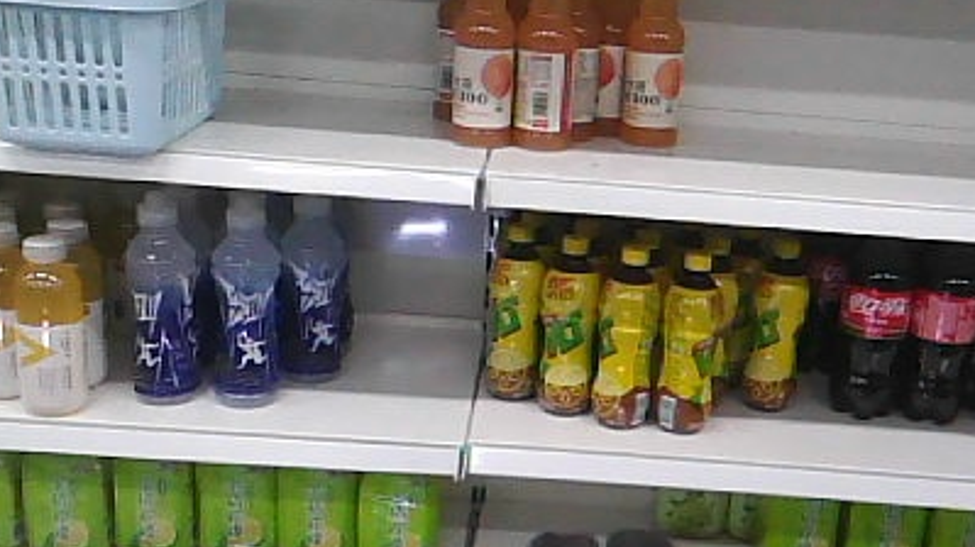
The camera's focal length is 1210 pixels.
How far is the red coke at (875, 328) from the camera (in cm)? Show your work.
Physical size ≈ 7.8 cm
Edge pixels: (839, 324), (907, 332)
Size in pixels = √((907 − 839)² + (332 − 324)²) = 68 px
Distance = focal length × physical size / size in pixels = 1210 × 7.8 / 68 = 138.8 cm
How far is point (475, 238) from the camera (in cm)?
159.0
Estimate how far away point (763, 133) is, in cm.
147.5
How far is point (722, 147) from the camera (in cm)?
138.5
